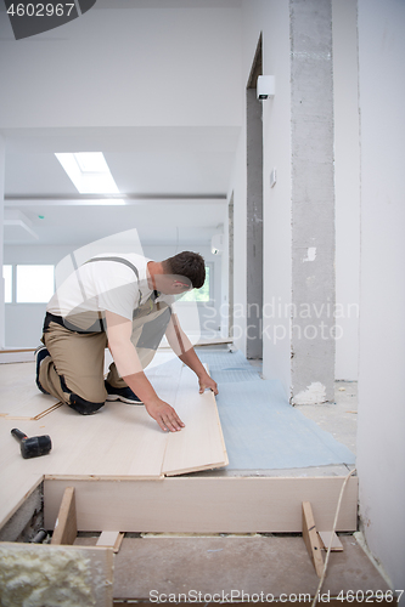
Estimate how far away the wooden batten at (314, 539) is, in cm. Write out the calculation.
Endpoints: (302, 502), (321, 575)
True size ≈ 20.6 cm
Size in pixels = √((321 − 302)² + (575 − 502)²) = 75 px
Focal length ≈ 360 px
Depth = focal length × true size / size in pixels = 360 × 20.6 / 75 = 98.9 cm
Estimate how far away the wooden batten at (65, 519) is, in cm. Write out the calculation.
Endpoints: (73, 487), (59, 544)
True size ≈ 16.5 cm
Size in pixels = √((73 − 59)² + (544 − 487)²) = 59 px
Depth = focal length × true size / size in pixels = 360 × 16.5 / 59 = 100.7 cm
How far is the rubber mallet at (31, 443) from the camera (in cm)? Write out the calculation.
Endpoints: (11, 434), (51, 442)
True size ≈ 13.7 cm
Size in pixels = √((51 − 11)² + (442 − 434)²) = 41 px
Depth = focal length × true size / size in pixels = 360 × 13.7 / 41 = 120.3 cm
